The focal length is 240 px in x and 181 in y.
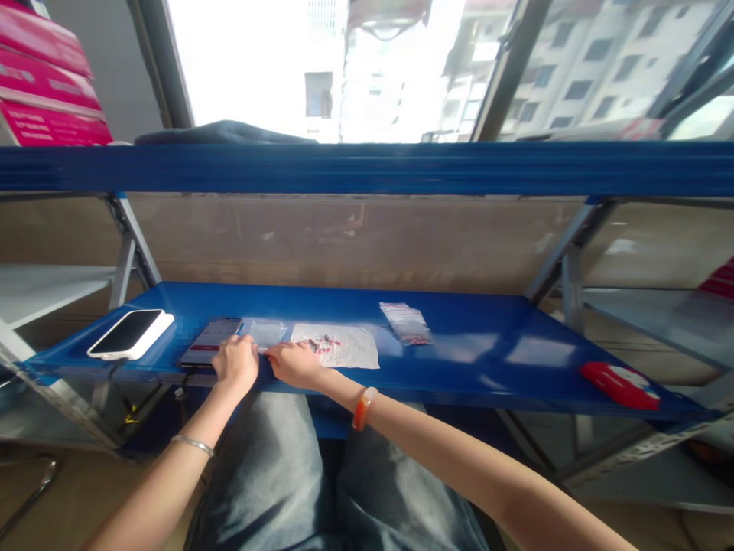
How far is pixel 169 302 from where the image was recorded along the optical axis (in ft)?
1.922

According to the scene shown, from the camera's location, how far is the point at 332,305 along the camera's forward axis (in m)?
0.670

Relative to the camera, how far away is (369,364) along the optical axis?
1.472 ft

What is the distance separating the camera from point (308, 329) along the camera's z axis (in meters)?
0.518

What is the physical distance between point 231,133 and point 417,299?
68.5cm

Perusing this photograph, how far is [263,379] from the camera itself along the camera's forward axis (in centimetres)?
41.8

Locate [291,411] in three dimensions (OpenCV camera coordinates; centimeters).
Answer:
(-13.0, 31.3, 40.3)

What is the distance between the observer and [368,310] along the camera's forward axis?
0.654 metres

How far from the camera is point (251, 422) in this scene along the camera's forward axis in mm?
366

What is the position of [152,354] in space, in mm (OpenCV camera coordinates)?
(-414, 206, 393)

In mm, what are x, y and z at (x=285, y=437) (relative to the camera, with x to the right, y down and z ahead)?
(-129, 343, 366)

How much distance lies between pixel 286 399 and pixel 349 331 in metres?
0.207

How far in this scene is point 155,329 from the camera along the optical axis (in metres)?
0.404

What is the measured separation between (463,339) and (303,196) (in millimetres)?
752

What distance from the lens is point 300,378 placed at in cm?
32.8
